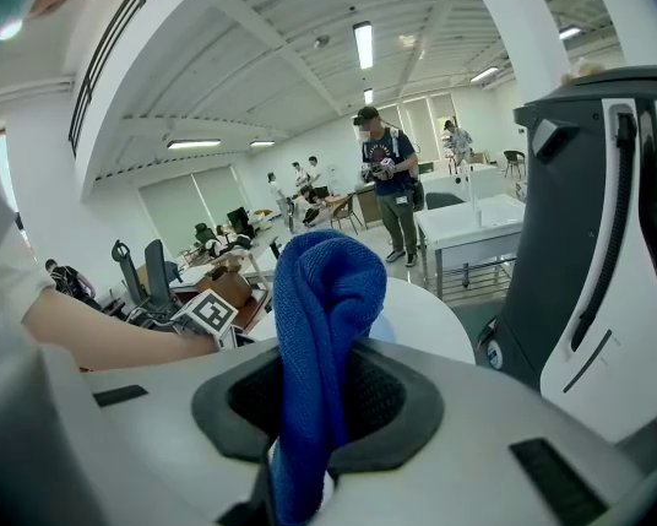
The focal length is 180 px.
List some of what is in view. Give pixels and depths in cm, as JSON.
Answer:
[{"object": "cloth", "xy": [325, 302], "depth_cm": 9.4}]

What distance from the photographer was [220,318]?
0.263 metres

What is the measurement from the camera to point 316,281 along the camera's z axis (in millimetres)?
91

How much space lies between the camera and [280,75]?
1.930 metres

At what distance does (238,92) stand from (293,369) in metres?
3.540

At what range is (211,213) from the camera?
440.8cm

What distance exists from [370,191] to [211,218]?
423.6cm

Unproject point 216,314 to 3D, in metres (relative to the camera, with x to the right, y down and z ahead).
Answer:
(-0.175, 0.084, 0.262)

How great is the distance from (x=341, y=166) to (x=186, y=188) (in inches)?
167.99

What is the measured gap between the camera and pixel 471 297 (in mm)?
1108

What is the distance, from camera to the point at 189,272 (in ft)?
6.074

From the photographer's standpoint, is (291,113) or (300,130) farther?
(300,130)

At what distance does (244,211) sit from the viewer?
4971 millimetres

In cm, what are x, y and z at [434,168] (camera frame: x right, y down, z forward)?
(306.2, -262.4, 448.7)

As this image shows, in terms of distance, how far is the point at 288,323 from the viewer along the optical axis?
0.261 ft

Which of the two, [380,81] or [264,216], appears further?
[264,216]

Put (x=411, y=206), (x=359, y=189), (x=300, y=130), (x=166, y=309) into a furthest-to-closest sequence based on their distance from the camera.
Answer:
(x=300, y=130)
(x=359, y=189)
(x=411, y=206)
(x=166, y=309)

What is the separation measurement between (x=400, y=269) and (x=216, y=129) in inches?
156.05
